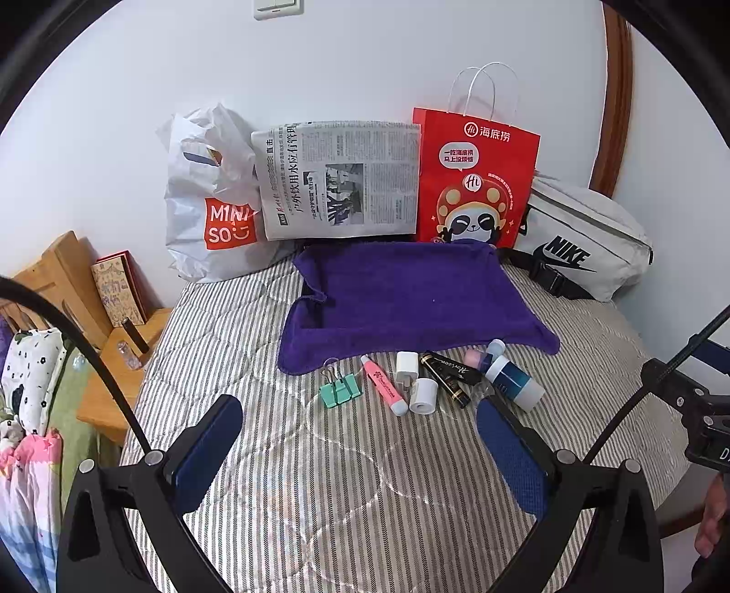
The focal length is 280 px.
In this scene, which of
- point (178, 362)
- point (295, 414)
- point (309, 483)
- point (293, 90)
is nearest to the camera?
point (309, 483)

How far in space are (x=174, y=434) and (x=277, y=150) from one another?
0.427 meters

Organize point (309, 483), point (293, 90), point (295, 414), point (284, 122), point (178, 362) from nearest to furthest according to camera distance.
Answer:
point (309, 483), point (295, 414), point (178, 362), point (293, 90), point (284, 122)

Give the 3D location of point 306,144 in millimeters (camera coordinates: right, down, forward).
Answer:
(-82, -268, 373)

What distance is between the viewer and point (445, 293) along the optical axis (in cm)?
43.2

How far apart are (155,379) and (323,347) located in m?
0.252

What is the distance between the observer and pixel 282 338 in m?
0.344

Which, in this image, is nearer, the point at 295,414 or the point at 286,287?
the point at 295,414

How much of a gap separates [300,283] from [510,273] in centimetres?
39.9

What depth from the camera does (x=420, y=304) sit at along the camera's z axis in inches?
16.29

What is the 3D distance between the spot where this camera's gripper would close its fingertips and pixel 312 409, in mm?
186

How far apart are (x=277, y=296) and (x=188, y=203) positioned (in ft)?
0.715

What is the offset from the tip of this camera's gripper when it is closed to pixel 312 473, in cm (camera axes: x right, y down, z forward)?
(-4.5, 12.0, 11.2)

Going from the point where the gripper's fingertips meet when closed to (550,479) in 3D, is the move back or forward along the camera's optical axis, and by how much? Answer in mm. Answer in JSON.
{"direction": "back", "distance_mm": 76}

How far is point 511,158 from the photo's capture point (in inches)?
15.20

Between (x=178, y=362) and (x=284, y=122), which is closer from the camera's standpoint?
(x=178, y=362)

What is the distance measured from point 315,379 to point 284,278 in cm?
21.6

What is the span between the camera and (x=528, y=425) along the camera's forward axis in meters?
0.270

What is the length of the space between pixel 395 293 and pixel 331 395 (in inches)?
7.91

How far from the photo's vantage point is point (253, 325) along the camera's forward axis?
0.390 meters

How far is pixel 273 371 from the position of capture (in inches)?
13.14

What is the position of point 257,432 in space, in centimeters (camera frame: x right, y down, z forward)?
(-11.1, 12.7, 27.3)

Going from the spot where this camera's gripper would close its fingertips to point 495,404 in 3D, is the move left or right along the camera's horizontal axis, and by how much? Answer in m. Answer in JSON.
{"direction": "right", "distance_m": 0.052}

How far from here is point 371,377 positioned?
0.319 m

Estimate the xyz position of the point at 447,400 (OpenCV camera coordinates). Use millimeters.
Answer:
(102, 97, 302)

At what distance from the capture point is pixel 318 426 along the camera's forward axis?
28.3 cm

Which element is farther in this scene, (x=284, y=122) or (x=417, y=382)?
(x=284, y=122)
